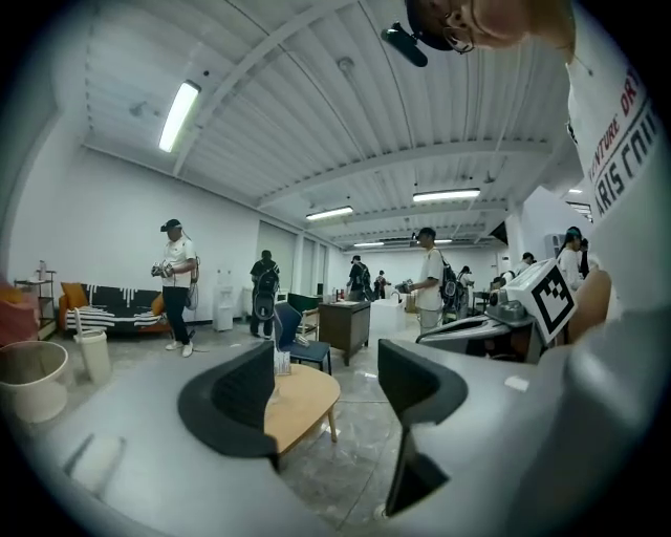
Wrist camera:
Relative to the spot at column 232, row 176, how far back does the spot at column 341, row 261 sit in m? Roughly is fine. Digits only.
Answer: 2.6
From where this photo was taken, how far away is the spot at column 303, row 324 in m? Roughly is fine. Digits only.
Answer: 1.7
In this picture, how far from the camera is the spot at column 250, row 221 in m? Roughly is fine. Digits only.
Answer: 3.5
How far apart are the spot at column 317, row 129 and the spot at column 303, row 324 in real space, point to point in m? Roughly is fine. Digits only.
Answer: 2.4
